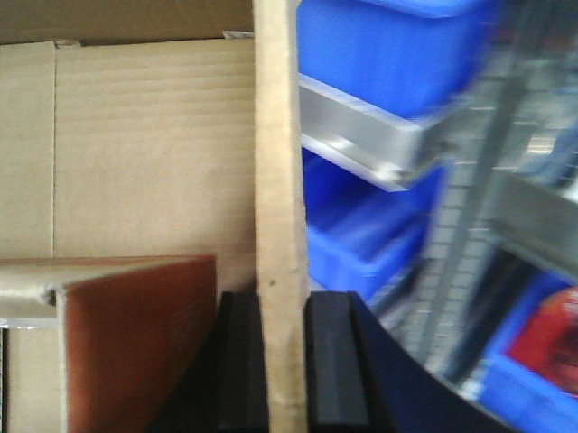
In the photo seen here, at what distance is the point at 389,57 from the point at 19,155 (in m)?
0.421

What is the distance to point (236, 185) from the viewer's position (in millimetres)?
271

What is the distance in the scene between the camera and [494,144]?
56.1cm

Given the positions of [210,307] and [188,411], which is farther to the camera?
[210,307]

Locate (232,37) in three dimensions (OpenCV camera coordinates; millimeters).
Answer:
(-33, -99, 268)

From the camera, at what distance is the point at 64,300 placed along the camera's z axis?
9.7 cm

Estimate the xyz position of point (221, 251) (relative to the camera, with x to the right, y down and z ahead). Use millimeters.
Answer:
(-40, 30, 267)

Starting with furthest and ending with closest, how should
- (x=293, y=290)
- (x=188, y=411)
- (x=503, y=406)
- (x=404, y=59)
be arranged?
(x=503, y=406) → (x=404, y=59) → (x=293, y=290) → (x=188, y=411)

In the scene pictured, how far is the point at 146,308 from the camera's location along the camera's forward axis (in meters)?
0.128

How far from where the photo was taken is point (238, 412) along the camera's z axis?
6.9 cm

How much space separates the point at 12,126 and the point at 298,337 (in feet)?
0.913

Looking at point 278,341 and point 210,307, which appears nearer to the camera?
point 278,341

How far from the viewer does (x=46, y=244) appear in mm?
280

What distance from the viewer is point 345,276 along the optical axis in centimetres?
90.1

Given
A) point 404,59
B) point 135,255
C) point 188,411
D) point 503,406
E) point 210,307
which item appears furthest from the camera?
point 503,406

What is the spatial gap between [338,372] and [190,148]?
214mm

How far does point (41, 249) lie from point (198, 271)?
0.145m

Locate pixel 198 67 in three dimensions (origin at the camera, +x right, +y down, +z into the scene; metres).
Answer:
(-0.055, -0.083, 0.273)

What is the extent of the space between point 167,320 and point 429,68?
47.8 cm

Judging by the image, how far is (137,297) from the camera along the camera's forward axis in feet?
0.409

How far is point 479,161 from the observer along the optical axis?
0.581m

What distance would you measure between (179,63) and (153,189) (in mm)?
80

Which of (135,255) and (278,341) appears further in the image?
(135,255)
